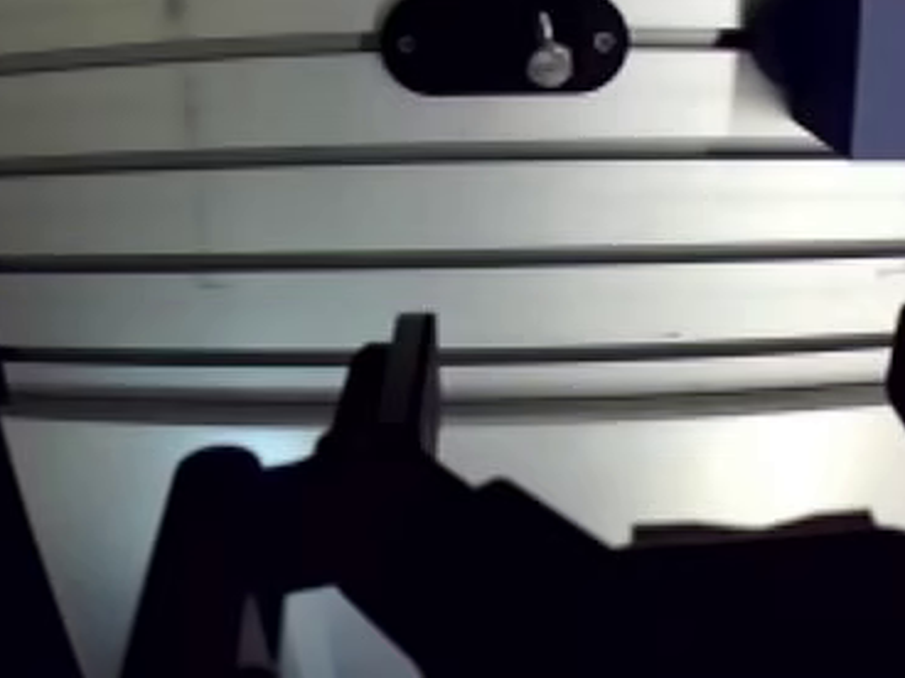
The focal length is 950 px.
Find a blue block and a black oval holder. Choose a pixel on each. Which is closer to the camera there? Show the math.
Blue block: pixel (871, 99), depth ≈ 34.0 cm
Black oval holder: pixel (446, 35), depth ≈ 38.9 cm
Depths: 34.0 < 38.9
Closer: blue block
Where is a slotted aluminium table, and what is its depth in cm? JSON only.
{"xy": [448, 210], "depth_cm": 42.4}
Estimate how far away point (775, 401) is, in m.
0.46
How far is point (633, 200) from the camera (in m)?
0.42
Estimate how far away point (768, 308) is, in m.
0.44
